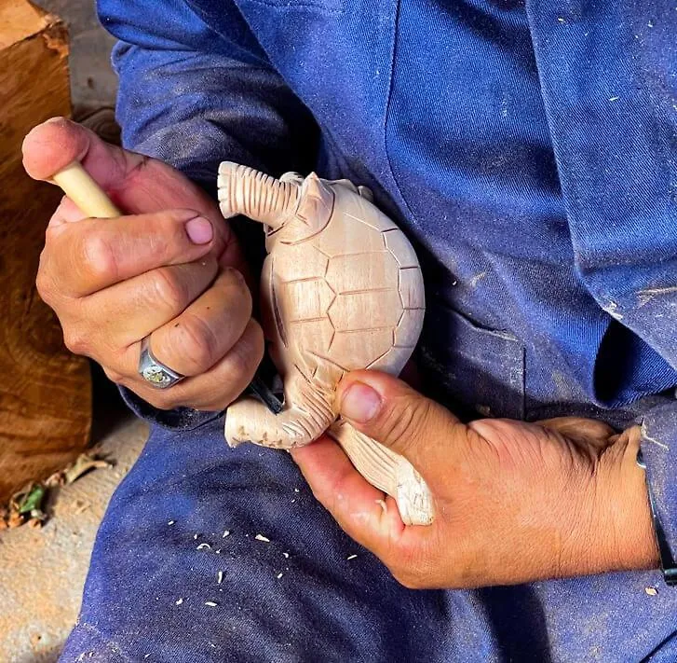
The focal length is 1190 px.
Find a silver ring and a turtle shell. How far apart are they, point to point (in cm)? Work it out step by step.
Silver ring: pixel (155, 368), depth: about 49.2 cm
Turtle shell: pixel (350, 292), depth: about 51.8 cm
Difference across the image: about 8.7 cm
Depth difference = 51.8 - 49.2 = 2.6 cm
Distance = sqrt(difference across the image^2 + depth difference^2) = sqrt(8.7^2 + 2.6^2) = 9.1 cm
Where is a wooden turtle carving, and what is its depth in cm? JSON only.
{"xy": [330, 316], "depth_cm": 51.8}
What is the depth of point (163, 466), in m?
0.63
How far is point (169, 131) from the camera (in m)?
0.62
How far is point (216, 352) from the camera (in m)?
0.49
